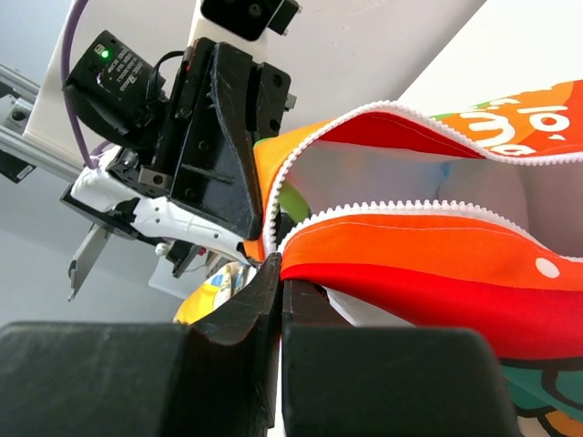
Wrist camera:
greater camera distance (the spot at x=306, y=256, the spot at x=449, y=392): The spot at x=306, y=256.
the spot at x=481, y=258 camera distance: 12.3 cm.
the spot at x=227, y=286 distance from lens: 81.2 cm.
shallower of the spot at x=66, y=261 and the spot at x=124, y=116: The spot at x=124, y=116.
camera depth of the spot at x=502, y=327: 11.2 cm.
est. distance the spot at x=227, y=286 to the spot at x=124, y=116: 59.4 cm.
